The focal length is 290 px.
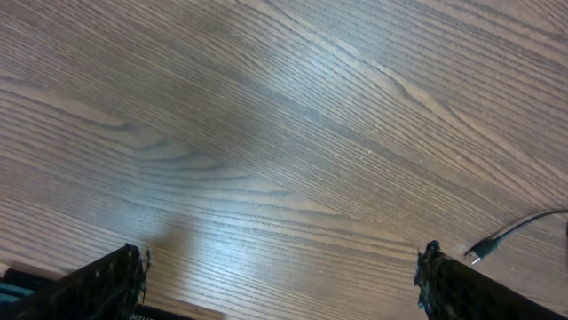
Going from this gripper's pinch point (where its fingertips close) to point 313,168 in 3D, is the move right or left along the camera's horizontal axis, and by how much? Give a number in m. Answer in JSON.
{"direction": "right", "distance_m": 0.033}

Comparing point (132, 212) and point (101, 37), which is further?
point (132, 212)

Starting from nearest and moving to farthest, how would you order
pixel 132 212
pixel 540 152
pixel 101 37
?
1. pixel 101 37
2. pixel 132 212
3. pixel 540 152

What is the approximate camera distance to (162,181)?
0.304 m

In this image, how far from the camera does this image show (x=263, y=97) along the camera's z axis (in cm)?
29.1

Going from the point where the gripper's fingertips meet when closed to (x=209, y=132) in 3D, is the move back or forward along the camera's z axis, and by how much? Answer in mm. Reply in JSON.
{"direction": "forward", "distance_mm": 200}

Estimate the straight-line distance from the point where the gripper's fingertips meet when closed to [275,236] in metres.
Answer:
0.252

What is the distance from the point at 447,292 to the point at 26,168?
1.203 feet

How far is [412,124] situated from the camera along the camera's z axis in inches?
12.53

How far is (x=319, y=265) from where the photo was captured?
1.180ft

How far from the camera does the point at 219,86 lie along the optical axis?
0.929 ft

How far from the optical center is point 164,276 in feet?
1.112

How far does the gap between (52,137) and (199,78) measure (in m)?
0.154

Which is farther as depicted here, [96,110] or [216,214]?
[216,214]

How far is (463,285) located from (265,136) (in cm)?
24.5

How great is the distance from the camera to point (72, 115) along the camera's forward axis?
0.901 feet

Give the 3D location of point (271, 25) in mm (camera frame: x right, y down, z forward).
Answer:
(-13, -128, 272)

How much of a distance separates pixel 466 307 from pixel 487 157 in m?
0.335

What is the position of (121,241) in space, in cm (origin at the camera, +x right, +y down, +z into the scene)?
(-18.3, 9.0, 31.9)

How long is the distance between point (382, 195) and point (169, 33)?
0.283 meters

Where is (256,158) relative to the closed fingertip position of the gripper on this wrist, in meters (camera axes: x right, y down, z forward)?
(-0.030, -0.036, 0.214)

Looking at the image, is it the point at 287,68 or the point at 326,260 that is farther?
the point at 326,260

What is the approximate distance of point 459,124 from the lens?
32.5cm

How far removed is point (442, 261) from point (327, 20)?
0.828 feet

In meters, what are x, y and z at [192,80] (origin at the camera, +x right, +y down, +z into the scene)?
(-0.090, -0.077, 0.278)

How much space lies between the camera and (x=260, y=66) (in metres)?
0.282

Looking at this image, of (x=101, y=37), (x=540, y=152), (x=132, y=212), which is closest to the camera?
(x=101, y=37)
